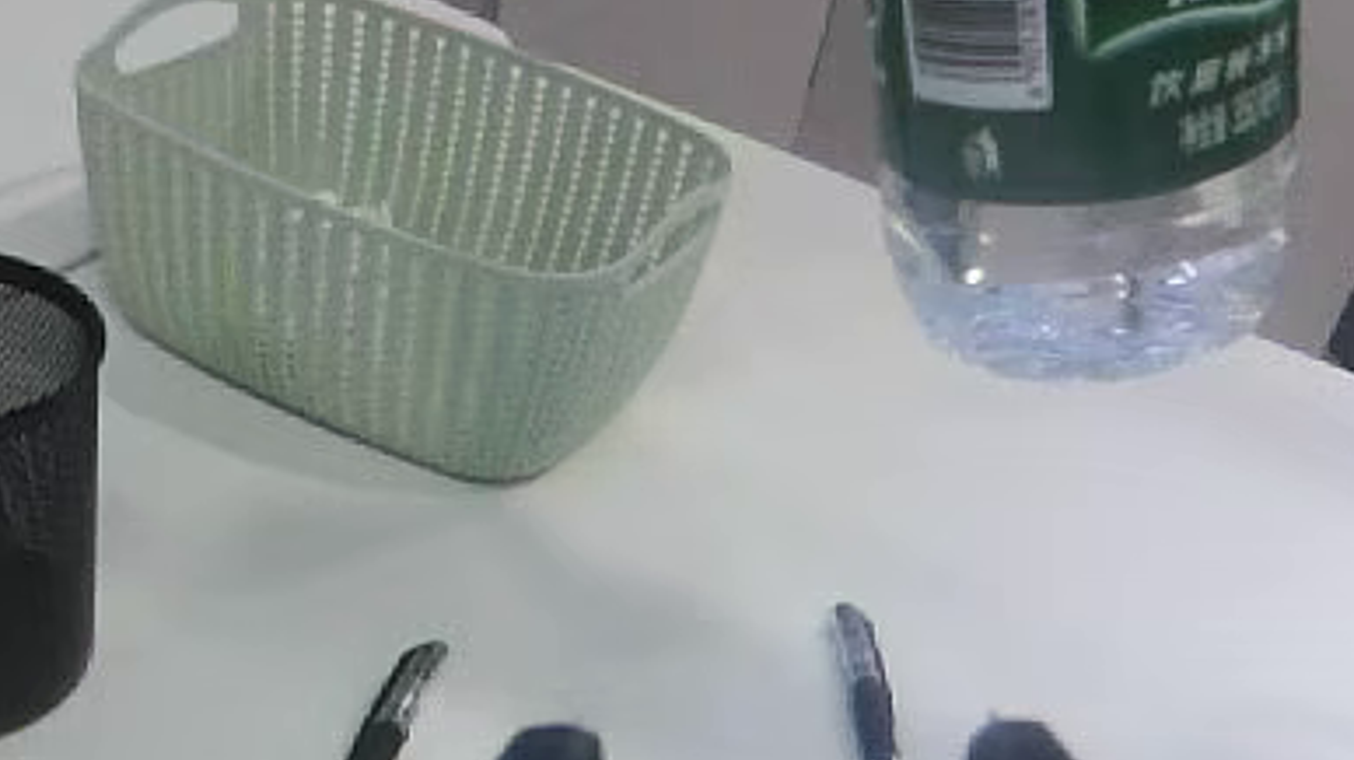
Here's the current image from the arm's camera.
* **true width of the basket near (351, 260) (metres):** 0.208
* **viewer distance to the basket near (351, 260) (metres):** 0.537
